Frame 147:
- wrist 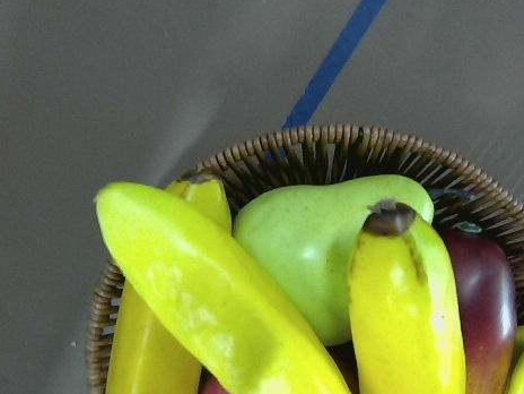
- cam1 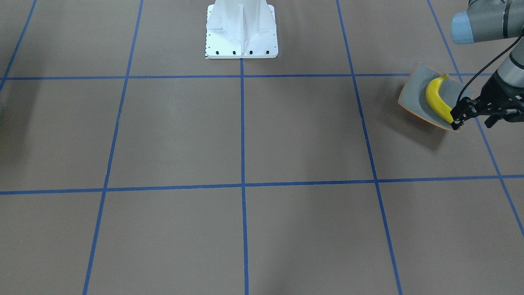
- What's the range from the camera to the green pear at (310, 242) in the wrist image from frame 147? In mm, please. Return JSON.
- {"result_mm": 200}
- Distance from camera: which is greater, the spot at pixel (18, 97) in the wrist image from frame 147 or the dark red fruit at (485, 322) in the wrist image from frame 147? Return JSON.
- {"result": "spot at pixel (18, 97) in the wrist image from frame 147"}
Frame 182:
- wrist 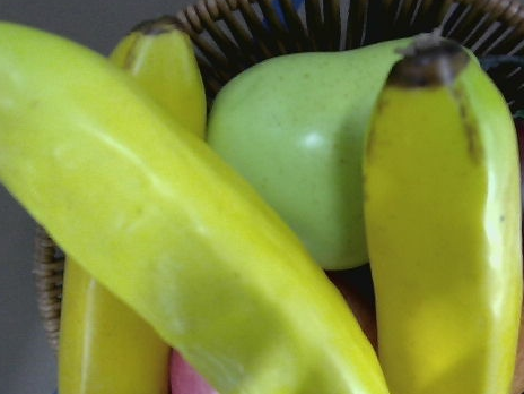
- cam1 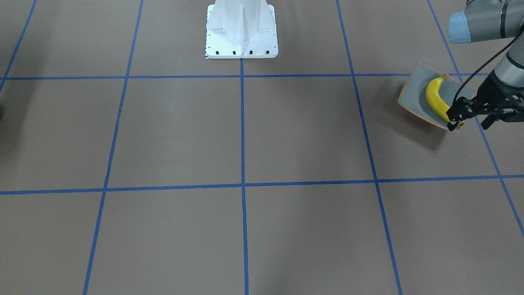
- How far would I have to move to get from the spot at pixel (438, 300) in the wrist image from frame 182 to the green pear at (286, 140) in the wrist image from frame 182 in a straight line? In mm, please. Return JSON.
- {"result_mm": 58}
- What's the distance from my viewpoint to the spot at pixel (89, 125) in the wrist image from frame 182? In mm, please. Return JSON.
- {"result_mm": 107}
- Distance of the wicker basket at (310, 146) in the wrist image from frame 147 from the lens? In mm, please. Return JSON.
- {"result_mm": 227}
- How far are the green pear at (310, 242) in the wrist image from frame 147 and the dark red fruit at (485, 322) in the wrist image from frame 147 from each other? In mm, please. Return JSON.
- {"result_mm": 88}
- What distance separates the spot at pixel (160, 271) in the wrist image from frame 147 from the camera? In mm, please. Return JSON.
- {"result_mm": 172}
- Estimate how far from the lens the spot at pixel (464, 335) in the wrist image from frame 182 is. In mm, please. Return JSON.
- {"result_mm": 131}
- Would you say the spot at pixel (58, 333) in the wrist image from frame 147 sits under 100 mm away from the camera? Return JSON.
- {"result": false}
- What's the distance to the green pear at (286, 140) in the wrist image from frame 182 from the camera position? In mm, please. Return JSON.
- {"result_mm": 143}
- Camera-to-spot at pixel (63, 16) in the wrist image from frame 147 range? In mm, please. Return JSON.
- {"result_mm": 256}
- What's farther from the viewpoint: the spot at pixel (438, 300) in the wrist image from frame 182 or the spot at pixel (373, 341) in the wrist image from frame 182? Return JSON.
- {"result": "spot at pixel (373, 341) in the wrist image from frame 182"}
